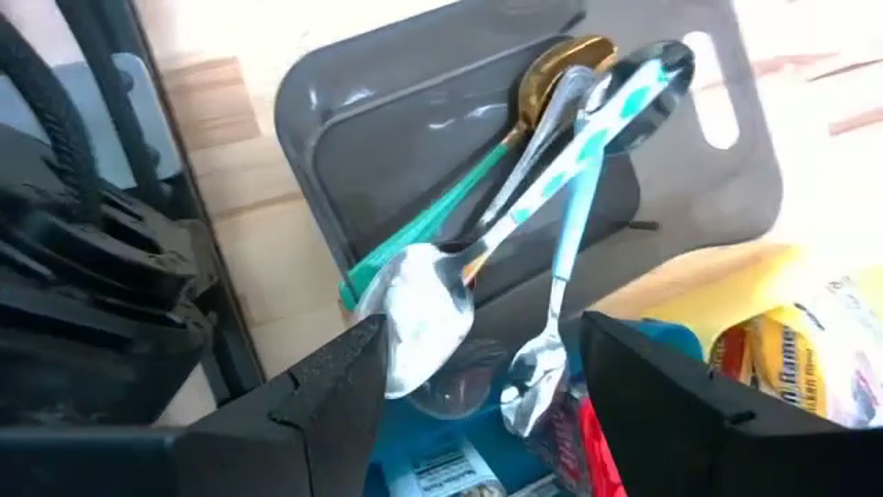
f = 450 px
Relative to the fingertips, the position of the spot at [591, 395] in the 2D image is lower.
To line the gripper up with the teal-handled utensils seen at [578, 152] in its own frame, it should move 4.9 centimetres to the right and 2.9 centimetres up.
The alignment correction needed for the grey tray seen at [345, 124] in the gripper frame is 6.2 centimetres to the left and 3.9 centimetres up.
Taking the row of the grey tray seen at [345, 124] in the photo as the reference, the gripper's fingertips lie below it.
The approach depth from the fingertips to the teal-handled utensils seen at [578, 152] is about 10.6 centimetres.
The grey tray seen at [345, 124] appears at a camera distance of 22.8 centimetres.
